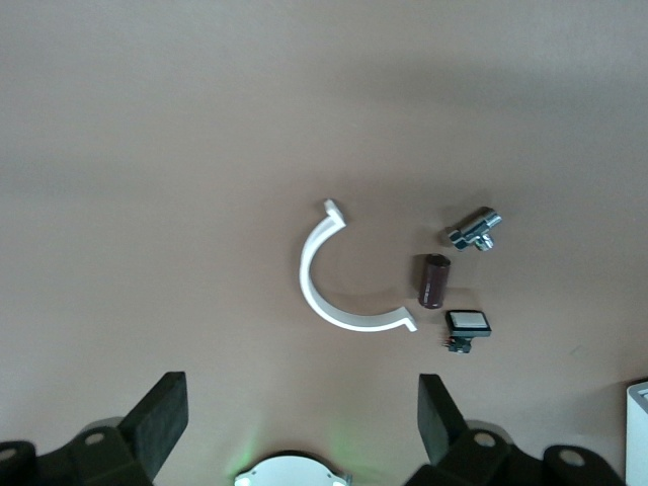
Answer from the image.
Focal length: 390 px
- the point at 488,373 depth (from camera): 56.0 cm.
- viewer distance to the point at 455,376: 56.1 cm.
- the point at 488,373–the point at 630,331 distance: 19.5 cm.
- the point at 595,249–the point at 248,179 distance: 41.6 cm.
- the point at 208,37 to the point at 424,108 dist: 21.6 cm.
